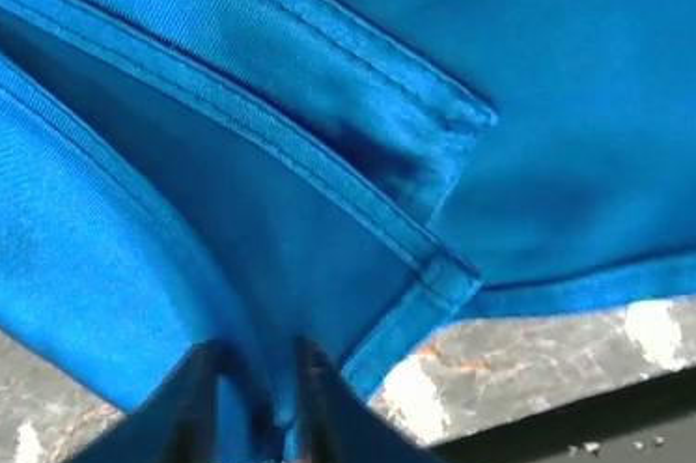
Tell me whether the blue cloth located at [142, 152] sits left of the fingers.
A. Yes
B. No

A

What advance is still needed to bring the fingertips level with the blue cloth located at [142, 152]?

27 mm.

